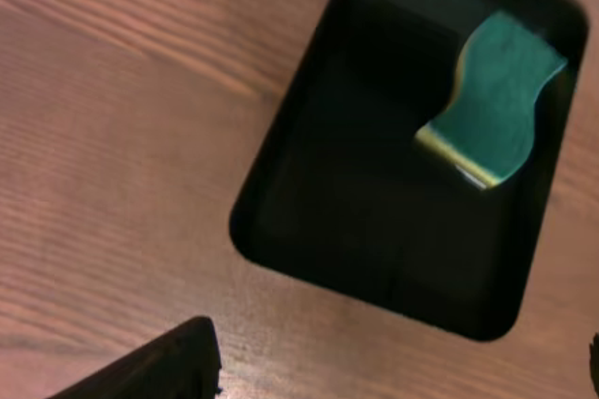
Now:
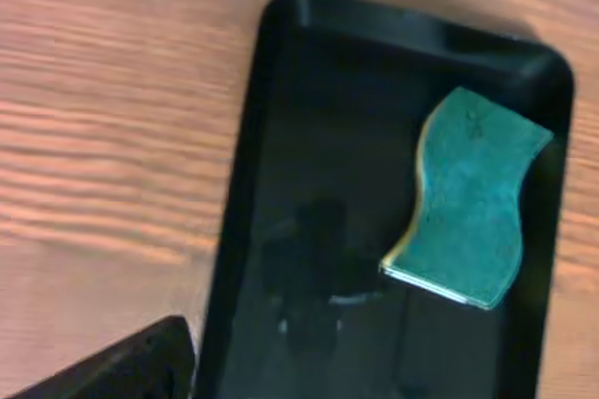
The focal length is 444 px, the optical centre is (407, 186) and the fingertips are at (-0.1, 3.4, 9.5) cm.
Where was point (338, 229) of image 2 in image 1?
[385, 105]
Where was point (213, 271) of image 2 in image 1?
[279, 107]
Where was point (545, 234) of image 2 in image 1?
[551, 146]
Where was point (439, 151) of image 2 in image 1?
[478, 53]
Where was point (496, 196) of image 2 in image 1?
[517, 98]
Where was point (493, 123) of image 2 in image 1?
[523, 42]
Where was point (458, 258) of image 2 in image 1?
[481, 136]
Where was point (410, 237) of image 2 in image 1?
[445, 112]
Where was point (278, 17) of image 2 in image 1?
out of view
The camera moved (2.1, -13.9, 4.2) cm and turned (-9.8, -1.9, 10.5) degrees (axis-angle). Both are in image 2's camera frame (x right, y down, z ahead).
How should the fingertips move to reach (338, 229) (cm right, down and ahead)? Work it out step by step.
Match in image 1: (385, 105)
Lens distortion: small
With the camera's turn undone = (385, 105) rotated by (9.8, 1.9, -10.5) degrees = (377, 28)
Disparity in y = 28 - 229 = -201 px
Pixels from centre = 28 - 186 = -158 px
Depth = (focal length * move down - pixels from centre * move ahead) / disparity = (444 * (-13.9) - (-158) * 4.2) / (-201) = (-6171.6 - (-663.6)) / (-201) = -5508 / (-201) = 27.4 cm
Right of the camera = (x - centre x) * depth / focal length = (338 - 407) * 27.4 / 444 = -4.3 cm
Down from the camera = (y - centre y) * depth / focal length = (229 - 186) * 27.4 / 444 = 2.7 cm
From the fingertips = (right, down, depth) - fingertips = (-4.3, 2.7, 27.4) - (-0.1, 3.4, 9.5) = (-4.2, -0.7, 17.9) cm
Is that point where the fingertips would close? no
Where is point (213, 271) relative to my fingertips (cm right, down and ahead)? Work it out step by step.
Match in image 1: (279, 107)
Lens distortion: small
With the camera's turn undone = (279, 107) rotated by (9.8, 1.9, -10.5) degrees = (270, 52)
Disparity in y = 52 - 271 = -219 px
Pixels from centre = 52 - 186 = -134 px
Depth = (focal length * move down - pixels from centre * move ahead) / disparity = (444 * (-13.9) - (-134) * 4.2) / (-219) = (-6171.6 - (-562.8)) / (-219) = -5608.8 / (-219) = 25.6 cm
Right of the camera ≈ -11.3 cm
Down from the camera ≈ 5.0 cm
From the fingertips = (right, down, depth) - fingertips = (-11.3, 5.0, 25.6) - (-0.1, 3.4, 9.5) = (-11.2, 1.6, 16.1) cm
Is that point where the fingertips would close? no
